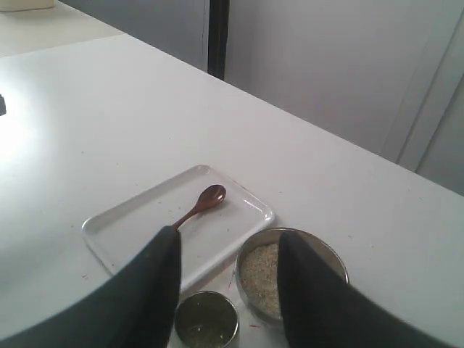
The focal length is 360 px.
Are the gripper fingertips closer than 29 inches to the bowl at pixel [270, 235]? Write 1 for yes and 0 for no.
1
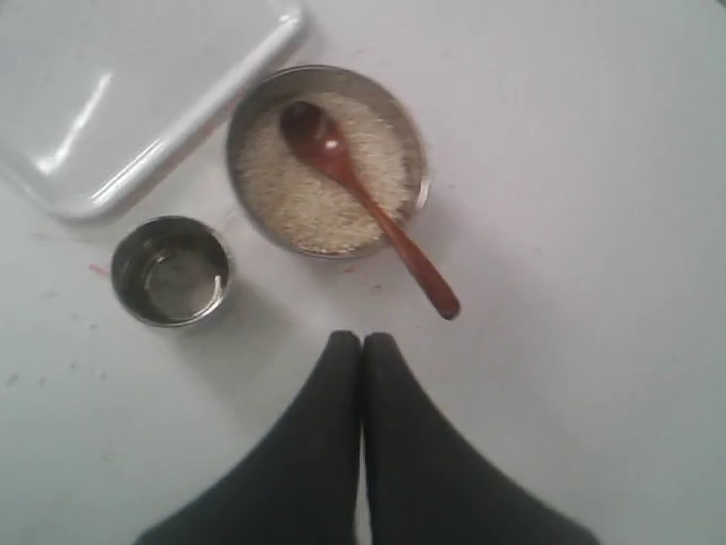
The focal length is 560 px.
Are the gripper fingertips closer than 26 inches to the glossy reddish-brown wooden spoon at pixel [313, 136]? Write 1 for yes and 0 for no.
1
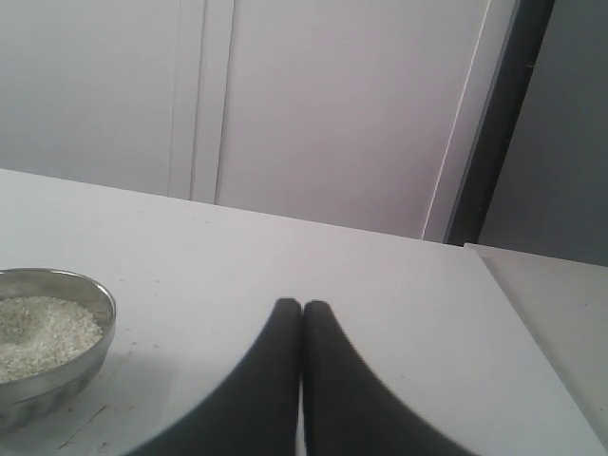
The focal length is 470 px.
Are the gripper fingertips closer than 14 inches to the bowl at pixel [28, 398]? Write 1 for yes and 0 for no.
1
